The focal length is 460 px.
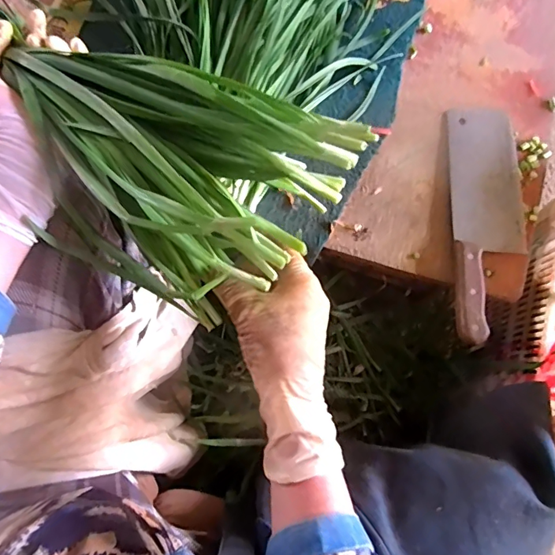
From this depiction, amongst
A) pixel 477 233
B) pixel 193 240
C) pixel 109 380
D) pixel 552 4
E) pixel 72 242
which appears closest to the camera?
pixel 193 240

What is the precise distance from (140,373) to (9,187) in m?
0.21

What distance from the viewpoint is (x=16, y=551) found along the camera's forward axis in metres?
0.31

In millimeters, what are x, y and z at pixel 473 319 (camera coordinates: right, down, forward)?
(222, 48, 513)

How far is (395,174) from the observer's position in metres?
0.58

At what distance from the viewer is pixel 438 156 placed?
0.59 m

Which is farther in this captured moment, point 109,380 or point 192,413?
point 192,413

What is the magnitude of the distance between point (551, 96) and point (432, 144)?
7.31 inches

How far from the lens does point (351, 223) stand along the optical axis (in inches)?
22.09

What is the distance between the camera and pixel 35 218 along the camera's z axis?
0.34m

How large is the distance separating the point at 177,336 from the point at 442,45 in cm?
52.7

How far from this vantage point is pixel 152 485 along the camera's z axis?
0.55 meters

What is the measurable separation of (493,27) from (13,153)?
63.8 cm

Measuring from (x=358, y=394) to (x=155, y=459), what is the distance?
0.31m

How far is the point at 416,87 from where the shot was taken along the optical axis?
0.62 meters

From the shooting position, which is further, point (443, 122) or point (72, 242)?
point (443, 122)

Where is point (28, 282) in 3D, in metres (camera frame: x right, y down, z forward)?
(-0.192, 0.005, 0.363)

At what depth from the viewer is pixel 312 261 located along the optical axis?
558 mm

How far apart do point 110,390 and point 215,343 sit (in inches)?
11.76

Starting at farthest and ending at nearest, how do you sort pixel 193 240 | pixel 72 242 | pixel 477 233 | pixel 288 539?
pixel 477 233 → pixel 72 242 → pixel 193 240 → pixel 288 539

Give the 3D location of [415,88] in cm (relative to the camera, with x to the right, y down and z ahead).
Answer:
(18.7, -25.5, 62.5)

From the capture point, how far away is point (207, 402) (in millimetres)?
678

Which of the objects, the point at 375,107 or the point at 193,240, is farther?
the point at 375,107
